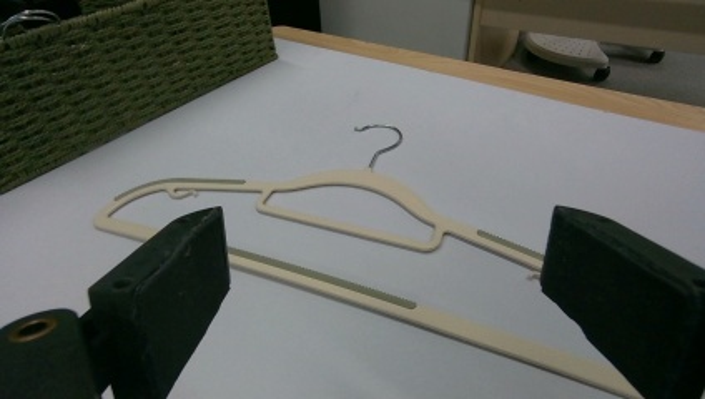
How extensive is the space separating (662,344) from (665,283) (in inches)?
0.44

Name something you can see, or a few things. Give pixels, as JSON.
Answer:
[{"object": "cream hanger", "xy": [358, 178]}]

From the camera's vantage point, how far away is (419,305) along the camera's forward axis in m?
0.224

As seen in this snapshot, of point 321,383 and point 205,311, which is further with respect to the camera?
point 321,383

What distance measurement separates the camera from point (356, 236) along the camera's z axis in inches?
10.66

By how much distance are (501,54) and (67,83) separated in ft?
5.786

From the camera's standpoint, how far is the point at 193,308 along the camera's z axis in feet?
0.242

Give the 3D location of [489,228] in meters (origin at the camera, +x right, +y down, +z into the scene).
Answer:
(0.101, 0.022, 0.265)

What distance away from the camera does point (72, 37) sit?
34.5 centimetres

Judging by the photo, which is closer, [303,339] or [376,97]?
[303,339]

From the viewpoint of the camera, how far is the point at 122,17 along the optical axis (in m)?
0.369

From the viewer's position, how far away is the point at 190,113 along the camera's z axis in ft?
1.430

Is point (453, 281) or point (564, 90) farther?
point (564, 90)

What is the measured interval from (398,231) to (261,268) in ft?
0.334

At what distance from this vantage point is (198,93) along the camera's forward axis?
463 mm

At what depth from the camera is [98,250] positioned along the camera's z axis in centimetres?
28.2

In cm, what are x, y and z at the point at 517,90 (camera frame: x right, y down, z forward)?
(20.8, -13.6, 45.1)

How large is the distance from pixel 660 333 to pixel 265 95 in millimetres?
451
